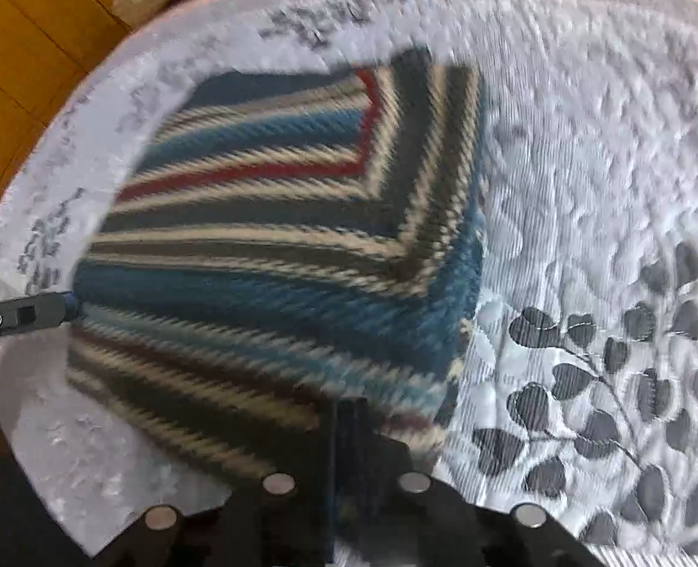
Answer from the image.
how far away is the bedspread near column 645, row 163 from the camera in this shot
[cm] That's 17.7 centimeters.
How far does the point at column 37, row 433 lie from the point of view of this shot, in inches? Approximately 9.6 inches.
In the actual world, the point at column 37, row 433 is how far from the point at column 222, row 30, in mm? I get 566 millimeters.
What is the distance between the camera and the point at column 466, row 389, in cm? Roughly 16.5 centimeters from the viewpoint.
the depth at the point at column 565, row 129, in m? It's roughly 0.203 meters from the lens.
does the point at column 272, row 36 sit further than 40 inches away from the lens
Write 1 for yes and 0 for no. 0
